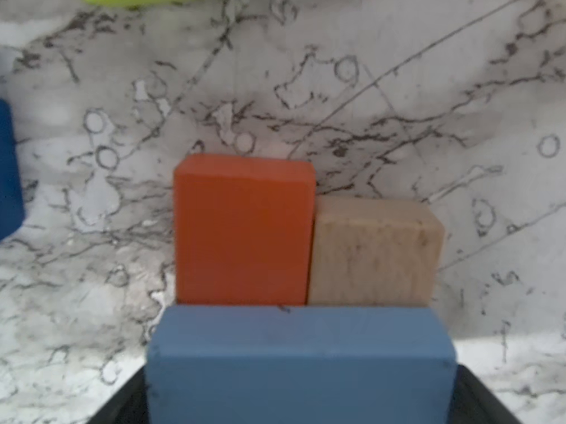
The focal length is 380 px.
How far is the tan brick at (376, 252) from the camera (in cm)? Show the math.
Real size ≈ 2.9 cm
Edges: (311, 250), (440, 255)
Apparent size = √((440 - 311)² + (255 - 250)²) = 129 px
Distance = focal length × real size / apparent size = 380 × 2.9 / 129 = 8.5 cm
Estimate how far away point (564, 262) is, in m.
0.102
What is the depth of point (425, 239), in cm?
8.3
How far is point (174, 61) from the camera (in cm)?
8.5
